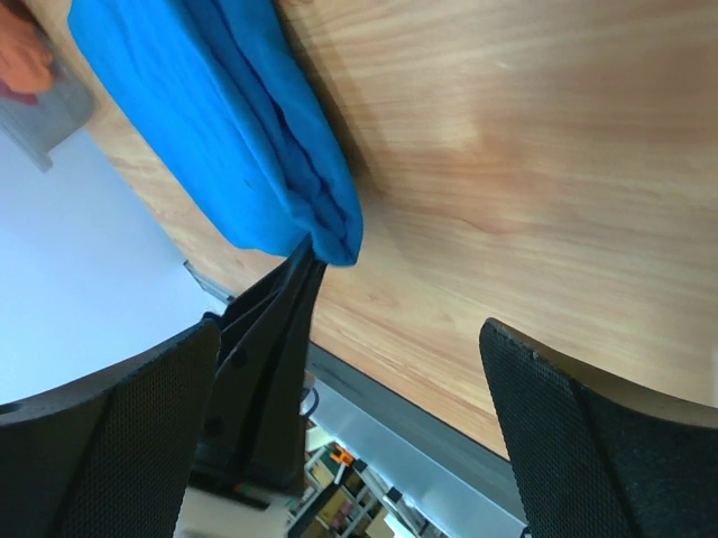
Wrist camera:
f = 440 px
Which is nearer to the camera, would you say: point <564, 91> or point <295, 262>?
Point <564, 91>.
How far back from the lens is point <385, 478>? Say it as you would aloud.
Ninety centimetres.
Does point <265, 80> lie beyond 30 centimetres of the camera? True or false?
False.
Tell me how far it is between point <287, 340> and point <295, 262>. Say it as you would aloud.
Four centimetres.
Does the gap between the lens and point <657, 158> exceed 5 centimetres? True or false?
True.
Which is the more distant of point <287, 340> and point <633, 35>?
Point <287, 340>.
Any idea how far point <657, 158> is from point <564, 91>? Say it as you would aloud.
Three centimetres.
